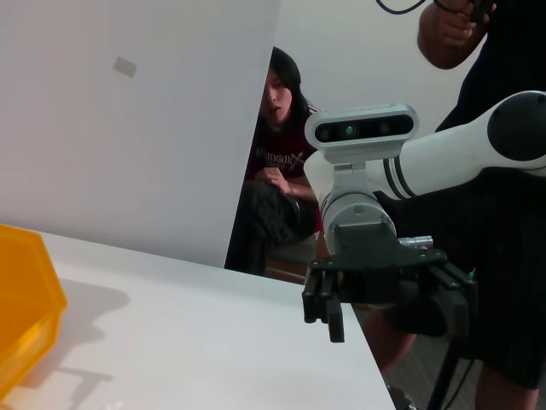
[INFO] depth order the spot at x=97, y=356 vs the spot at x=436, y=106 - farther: the spot at x=436, y=106
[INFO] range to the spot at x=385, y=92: 9 feet
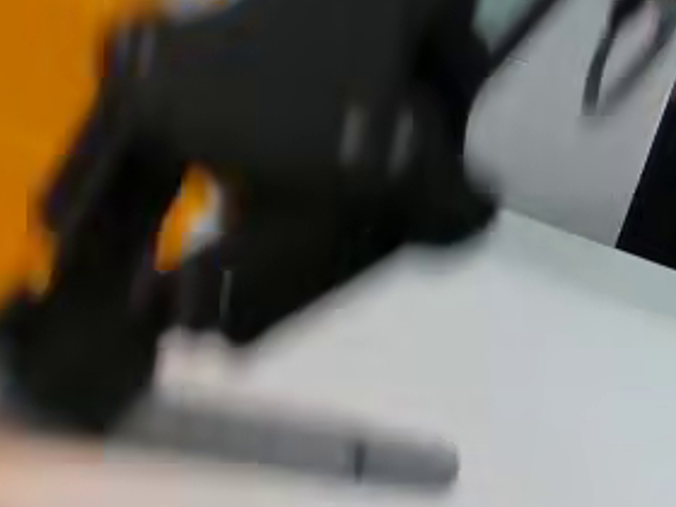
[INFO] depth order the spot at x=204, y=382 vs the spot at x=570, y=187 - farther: the spot at x=570, y=187
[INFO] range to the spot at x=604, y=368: 2 feet
